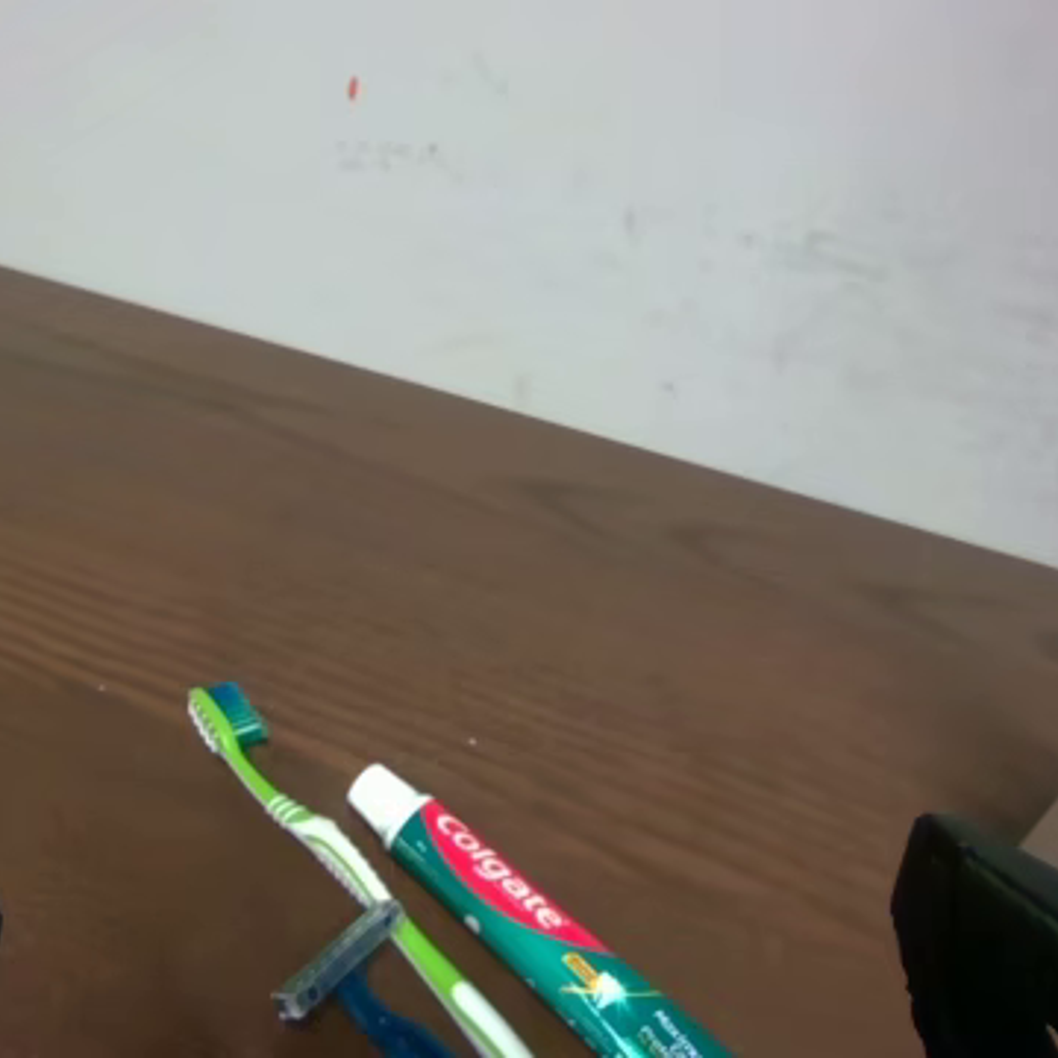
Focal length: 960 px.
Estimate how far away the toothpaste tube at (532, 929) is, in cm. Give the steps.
Actual size: about 2.1 cm
Opposite edges: (505, 962), (555, 904)
Size in pixels = sqrt((555 - 505)^2 + (962 - 904)^2) = 77 px
Distance = focal length * actual size / size in pixels = 960 * 2.1 / 77 = 26.2 cm
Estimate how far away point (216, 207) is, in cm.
60.6
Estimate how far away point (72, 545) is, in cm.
41.0
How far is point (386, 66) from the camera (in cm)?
54.4
